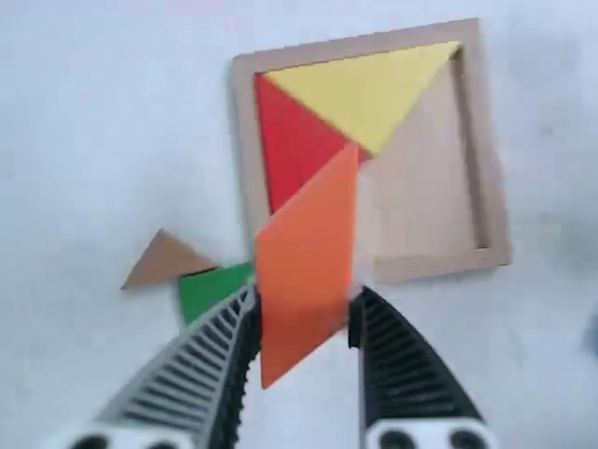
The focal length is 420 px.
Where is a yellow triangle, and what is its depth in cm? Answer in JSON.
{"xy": [369, 83], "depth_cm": 20.4}
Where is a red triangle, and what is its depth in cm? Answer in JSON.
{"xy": [295, 149], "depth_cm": 20.3}
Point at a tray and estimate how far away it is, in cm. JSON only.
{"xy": [489, 188], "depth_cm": 20.1}
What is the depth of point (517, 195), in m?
0.204
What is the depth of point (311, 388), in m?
0.206
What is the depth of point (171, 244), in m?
0.205
